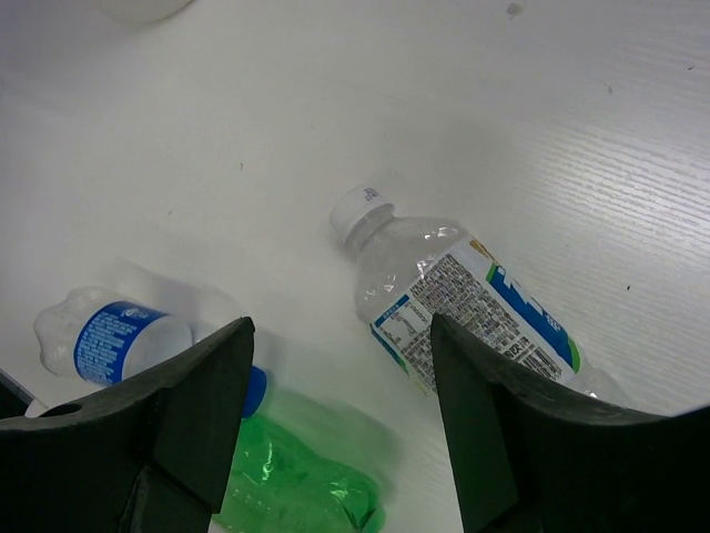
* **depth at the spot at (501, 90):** 0.243 m
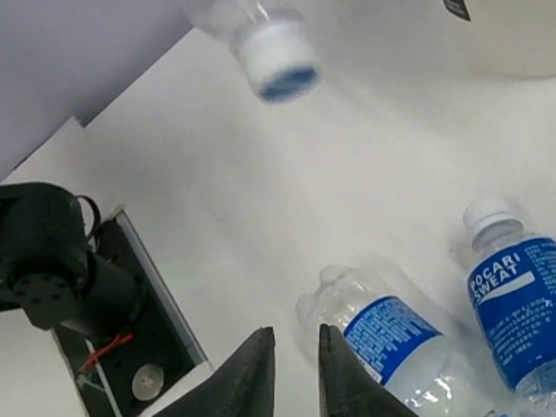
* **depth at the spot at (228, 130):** 0.560 m
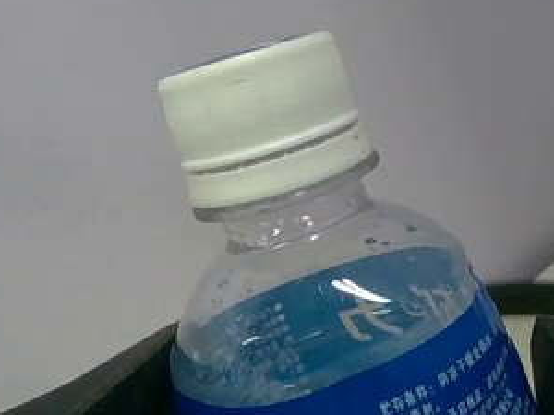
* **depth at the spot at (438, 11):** 0.521 m
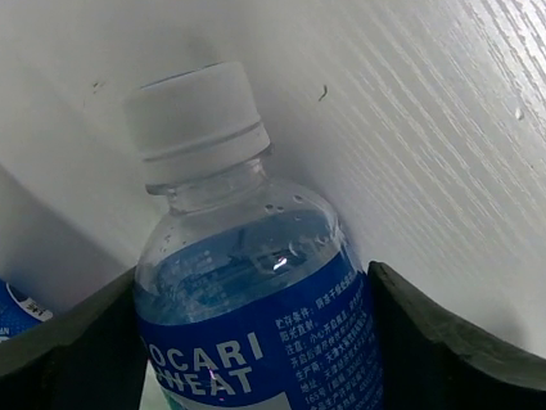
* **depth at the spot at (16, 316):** 0.148 m
